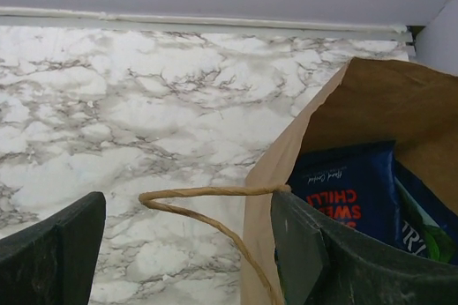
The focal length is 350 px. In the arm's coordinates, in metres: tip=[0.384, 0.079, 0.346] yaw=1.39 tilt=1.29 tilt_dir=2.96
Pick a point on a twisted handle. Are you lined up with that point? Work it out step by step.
Twisted handle: pixel (215, 218)
Going straight down, the gripper lands at: (196, 268)
Offset right in the image ≈ 0.028 m
Offset up in the image ≈ 0.066 m
Image right, in the arm's axes = (cos(yaw), sin(yaw)) = (cos(1.39), sin(1.39)) = (0.180, 0.984)
Image up, in the arm's axes = (-sin(yaw), cos(yaw)) = (-0.984, 0.180)
Move = offset right * image right + offset up * image up = 0.028 * (0.180, 0.984) + 0.066 * (-0.984, 0.180) = (-0.060, 0.039) m
Goal = tip + move = (0.384, 0.079) + (-0.060, 0.039) = (0.324, 0.118) m
Distance to move = sqrt((-0.060)^2 + 0.039^2) = 0.072 m
Lined up (within 0.02 m)? 0.072 >= 0.02, so no
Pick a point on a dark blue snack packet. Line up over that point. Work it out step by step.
Dark blue snack packet: pixel (349, 183)
Going straight down, the gripper lands at: (196, 268)
Offset right in the image ≈ 0.157 m
Offset up in the image ≈ 0.067 m
Image right, in the arm's axes = (cos(yaw), sin(yaw)) = (cos(1.39), sin(1.39)) = (0.180, 0.984)
Image up, in the arm's axes = (-sin(yaw), cos(yaw)) = (-0.984, 0.180)
Move = offset right * image right + offset up * image up = 0.157 * (0.180, 0.984) + 0.067 * (-0.984, 0.180) = (-0.038, 0.167) m
Goal = tip + move = (0.384, 0.079) + (-0.038, 0.167) = (0.346, 0.246) m
Distance to move = sqrt((-0.038)^2 + 0.167^2) = 0.171 m
Already lined up (within 0.02 m)? 0.171 >= 0.02, so no
